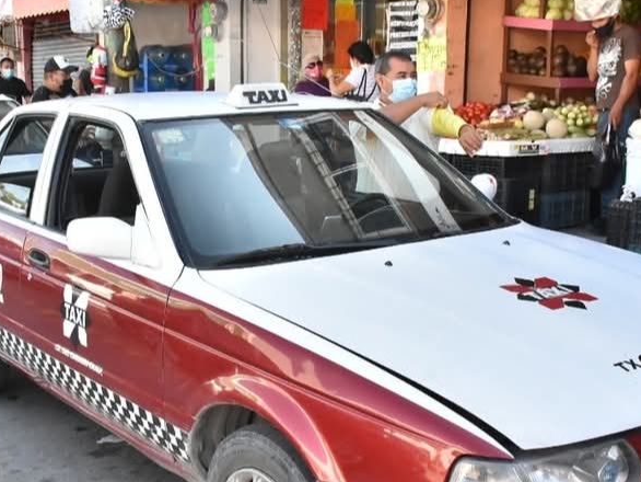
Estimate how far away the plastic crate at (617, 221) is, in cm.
651.6
